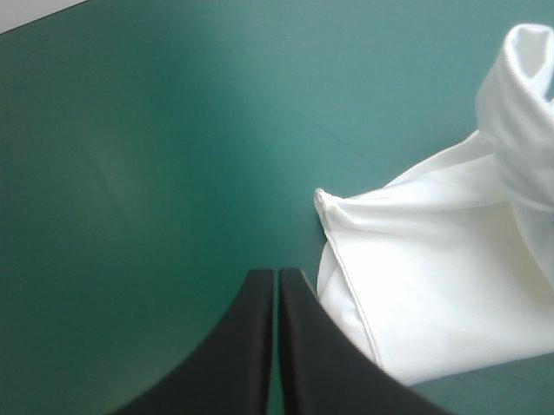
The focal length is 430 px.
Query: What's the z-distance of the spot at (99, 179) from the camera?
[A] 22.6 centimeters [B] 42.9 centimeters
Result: [B] 42.9 centimeters
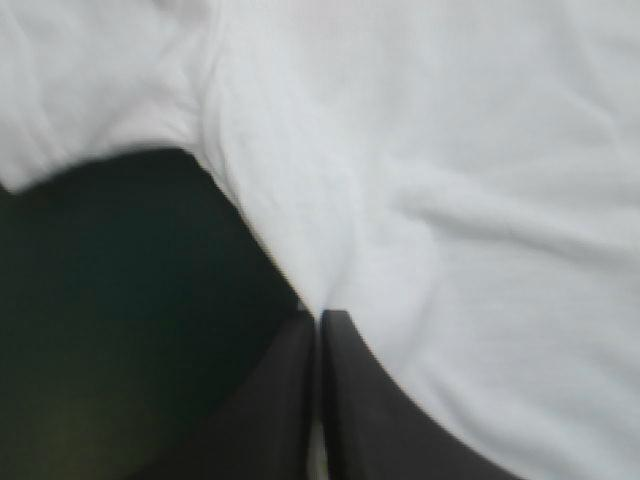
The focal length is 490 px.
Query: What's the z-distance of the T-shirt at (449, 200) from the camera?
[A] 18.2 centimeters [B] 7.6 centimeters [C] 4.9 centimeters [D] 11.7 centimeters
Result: [A] 18.2 centimeters
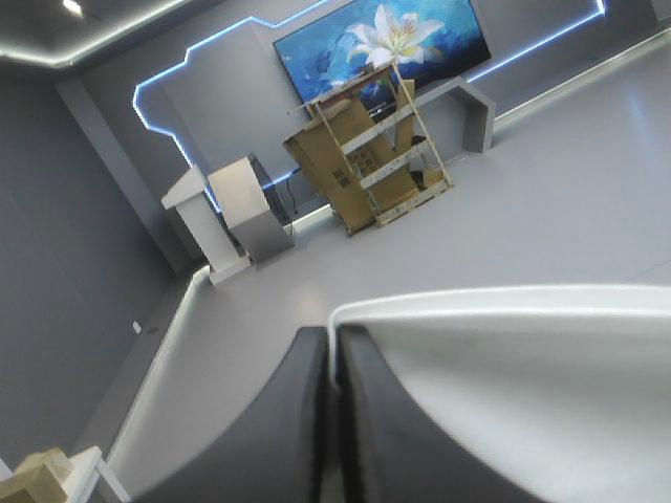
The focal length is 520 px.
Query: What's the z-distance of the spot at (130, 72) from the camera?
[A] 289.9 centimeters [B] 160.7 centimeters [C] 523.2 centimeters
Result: [C] 523.2 centimeters
